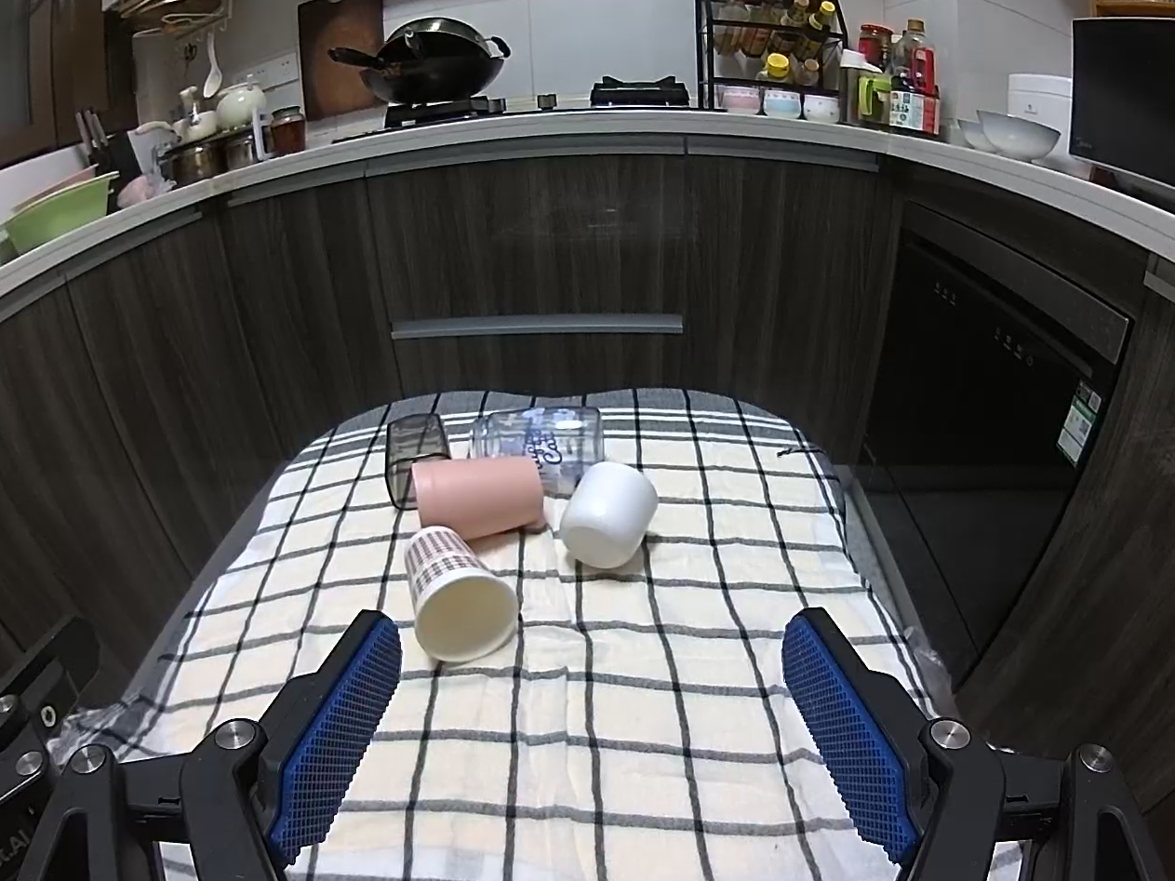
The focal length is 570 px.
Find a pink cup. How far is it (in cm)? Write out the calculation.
Pixel: (481, 497)
Edges: (416, 502), (543, 496)
Apparent span = √((543 - 416)² + (502 - 496)²) = 127 px
Actual span ≈ 10.6 cm
Distance from the camera = focal length × actual span / apparent span = 570 × 10.6 / 127 = 47.6 cm
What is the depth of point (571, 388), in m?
1.152
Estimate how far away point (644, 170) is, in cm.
89.5
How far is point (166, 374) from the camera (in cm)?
87.3
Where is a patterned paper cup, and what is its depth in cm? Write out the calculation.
Pixel: (458, 593)
Edges: (412, 600), (508, 585)
Apparent span = √((508 - 412)² + (600 - 585)²) = 97 px
Actual span ≈ 6.5 cm
Distance from the camera = focal length × actual span / apparent span = 570 × 6.5 / 97 = 38.2 cm
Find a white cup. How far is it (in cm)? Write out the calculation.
Pixel: (608, 515)
Edges: (583, 563), (634, 468)
Apparent span = √((634 - 583)² + (563 - 468)²) = 108 px
Actual span ≈ 8.5 cm
Distance from the camera = focal length × actual span / apparent span = 570 × 8.5 / 108 = 44.9 cm
